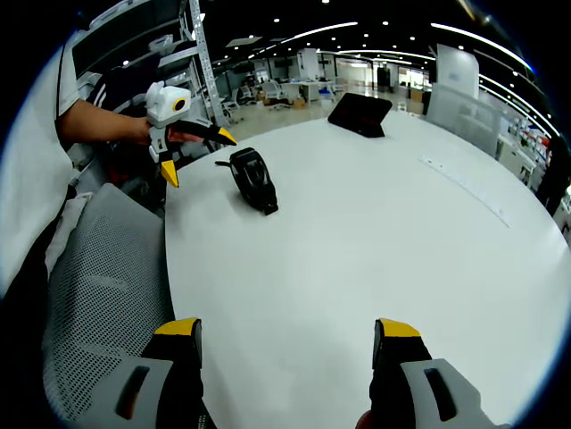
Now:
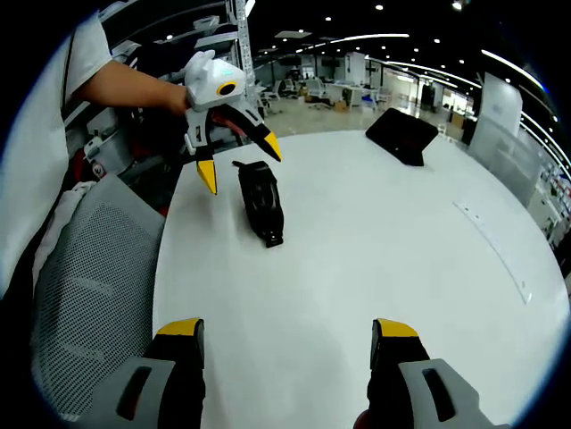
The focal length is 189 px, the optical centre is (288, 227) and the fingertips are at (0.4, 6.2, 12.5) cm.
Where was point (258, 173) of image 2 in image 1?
[248, 155]
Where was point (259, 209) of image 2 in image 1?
[254, 184]
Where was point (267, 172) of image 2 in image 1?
[254, 153]
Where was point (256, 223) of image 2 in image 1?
[252, 197]
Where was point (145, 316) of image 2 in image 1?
[164, 309]
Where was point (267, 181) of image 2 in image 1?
[257, 159]
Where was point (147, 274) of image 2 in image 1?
[158, 268]
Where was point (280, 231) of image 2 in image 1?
[274, 199]
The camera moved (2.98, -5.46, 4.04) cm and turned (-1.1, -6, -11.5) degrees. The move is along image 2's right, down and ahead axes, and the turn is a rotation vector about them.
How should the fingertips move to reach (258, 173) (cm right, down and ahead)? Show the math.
In image 1: (248, 155)
Lens distortion: too large to triangulate
Depth ≈ 23.5 cm
Right of the camera ≈ -3.9 cm
Down from the camera ≈ -7.0 cm
Offset = (right, down, depth) − fingertips = (-3.9, -7.0, 23.5) − (0.4, 6.2, 12.5) = (-4.3, -13.2, 11.0) cm
Between the fingers? no
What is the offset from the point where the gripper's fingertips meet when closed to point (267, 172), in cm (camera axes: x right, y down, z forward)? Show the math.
In image 1: (254, 153)
Lens distortion: too large to triangulate
Depth ≈ 23.8 cm
Right of the camera ≈ -2.7 cm
Down from the camera ≈ -7.3 cm
Offset = (right, down, depth) − fingertips = (-2.7, -7.3, 23.8) − (0.4, 6.2, 12.5) = (-3.1, -13.5, 11.3) cm
Between the fingers? no
